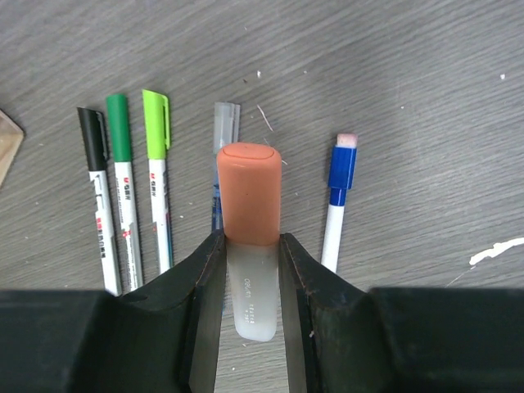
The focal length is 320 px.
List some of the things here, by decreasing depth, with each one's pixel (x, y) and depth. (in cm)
- light green marker: [156, 113]; 19.2 cm
- clear blue pen: [226, 130]; 18.8 cm
- blue and white marker: [343, 159]; 17.3 cm

